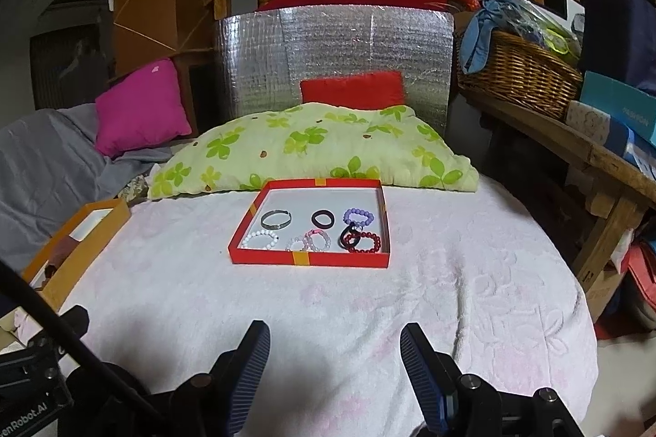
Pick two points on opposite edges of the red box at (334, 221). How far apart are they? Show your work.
Actual span ≈ 28.8 cm
Endpoints: (242, 219), (387, 223)
Span in pixels = √((387 - 242)² + (223 - 219)²) = 145 px
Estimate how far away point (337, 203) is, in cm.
60.0
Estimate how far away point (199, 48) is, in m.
0.868
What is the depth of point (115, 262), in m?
0.479
